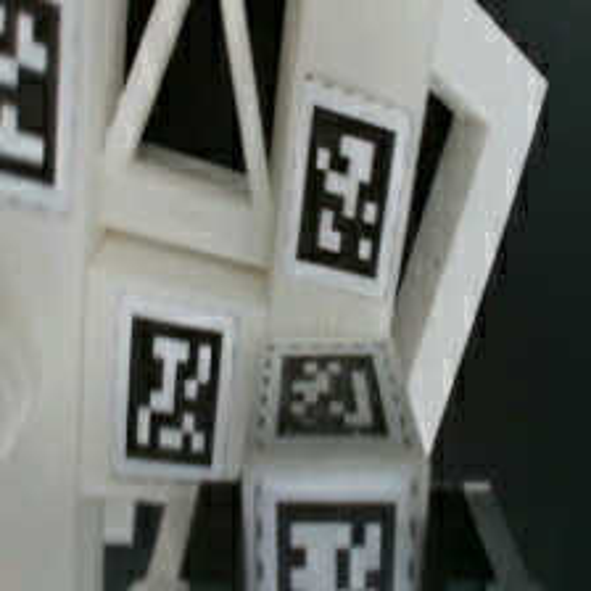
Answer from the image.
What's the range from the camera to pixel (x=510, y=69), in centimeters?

Roughly 17.1 cm.

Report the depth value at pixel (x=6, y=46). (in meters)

Roughly 0.076 m.

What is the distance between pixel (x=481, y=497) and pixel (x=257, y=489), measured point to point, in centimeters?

Roughly 4.0 cm.

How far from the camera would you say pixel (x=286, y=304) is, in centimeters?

Roughly 9.5 cm.

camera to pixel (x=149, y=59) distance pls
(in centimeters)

Roughly 8.9 cm.

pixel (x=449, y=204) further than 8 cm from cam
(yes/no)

Yes.

